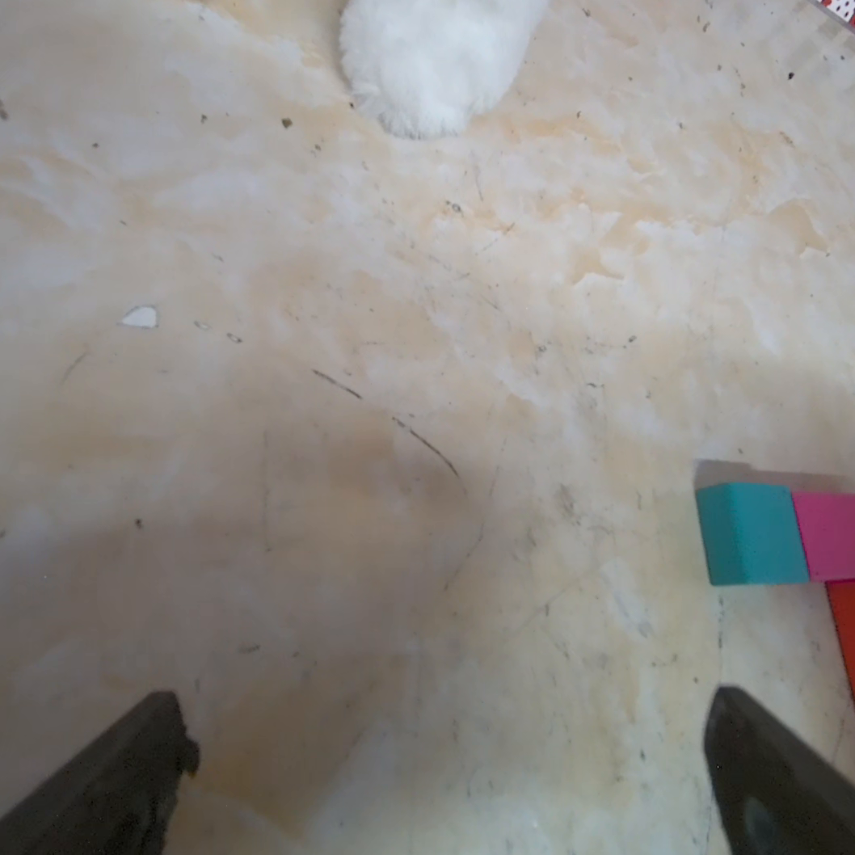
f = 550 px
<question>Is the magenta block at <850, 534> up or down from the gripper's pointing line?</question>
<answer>down</answer>
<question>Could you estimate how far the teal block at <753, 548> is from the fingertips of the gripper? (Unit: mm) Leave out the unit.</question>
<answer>125</answer>
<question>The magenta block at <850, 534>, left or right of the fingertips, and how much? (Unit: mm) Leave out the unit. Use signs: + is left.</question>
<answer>-146</answer>
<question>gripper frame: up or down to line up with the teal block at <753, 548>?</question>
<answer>down</answer>
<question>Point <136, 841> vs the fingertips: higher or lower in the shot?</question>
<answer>lower</answer>
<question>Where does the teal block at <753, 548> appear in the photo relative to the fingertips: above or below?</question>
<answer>above</answer>
